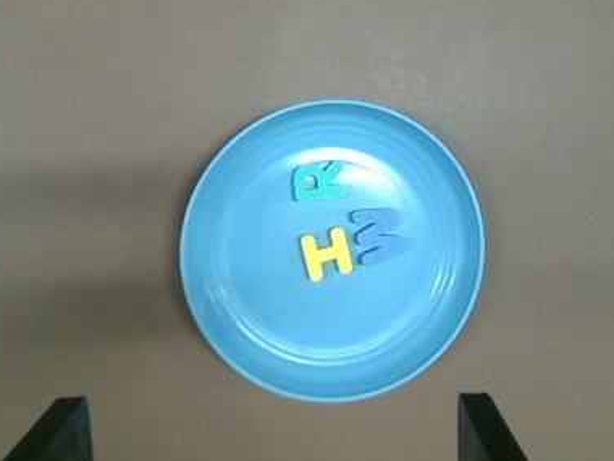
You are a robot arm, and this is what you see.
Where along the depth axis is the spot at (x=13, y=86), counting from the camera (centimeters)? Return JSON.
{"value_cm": 40.0}

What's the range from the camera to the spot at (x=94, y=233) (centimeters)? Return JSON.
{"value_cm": 41.8}

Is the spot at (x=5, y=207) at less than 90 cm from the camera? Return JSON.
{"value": true}

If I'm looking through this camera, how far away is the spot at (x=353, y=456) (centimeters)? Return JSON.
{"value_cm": 45.5}

